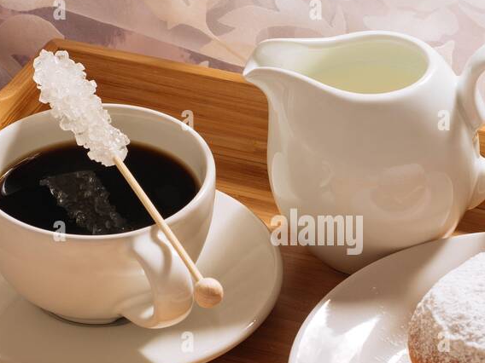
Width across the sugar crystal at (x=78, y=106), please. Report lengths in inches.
Approximately 0.7 in.

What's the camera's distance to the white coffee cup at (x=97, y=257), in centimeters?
The camera is 71.8 cm from the white coffee cup at (x=97, y=257).

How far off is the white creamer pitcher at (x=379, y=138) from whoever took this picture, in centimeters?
About 75.8 cm.

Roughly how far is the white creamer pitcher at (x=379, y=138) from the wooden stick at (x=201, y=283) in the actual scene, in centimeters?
Best guess: 9.6 cm.

